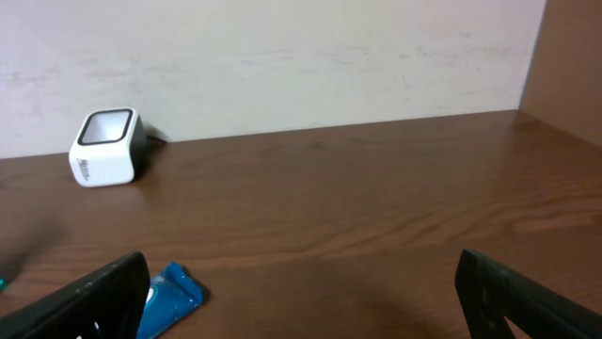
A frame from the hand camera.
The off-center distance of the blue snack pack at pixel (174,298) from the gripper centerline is 10.9 cm to the left.
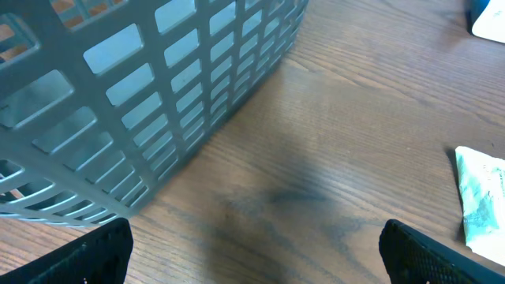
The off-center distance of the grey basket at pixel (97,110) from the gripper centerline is 7.3 cm to the left.
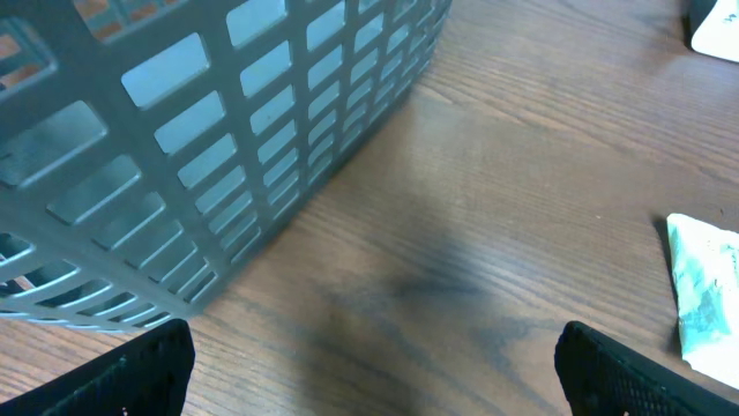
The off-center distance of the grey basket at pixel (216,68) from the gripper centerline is 5.0 cm to the left.
